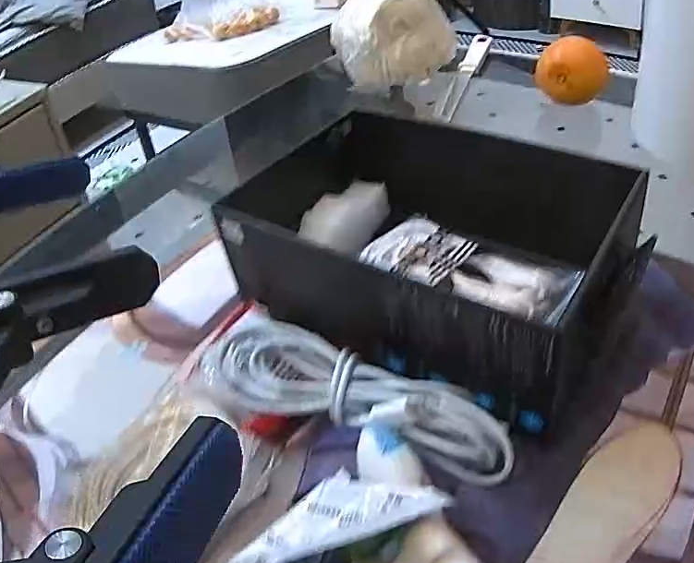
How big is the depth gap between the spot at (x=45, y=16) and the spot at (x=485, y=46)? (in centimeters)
92.1
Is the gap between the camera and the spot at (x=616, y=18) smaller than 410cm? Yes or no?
Yes
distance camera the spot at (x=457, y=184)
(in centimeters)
30.9
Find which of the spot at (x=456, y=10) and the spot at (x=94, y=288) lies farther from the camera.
spot at (x=456, y=10)
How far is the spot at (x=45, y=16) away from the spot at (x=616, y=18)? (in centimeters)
193.6
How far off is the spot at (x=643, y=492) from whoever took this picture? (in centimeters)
19.3
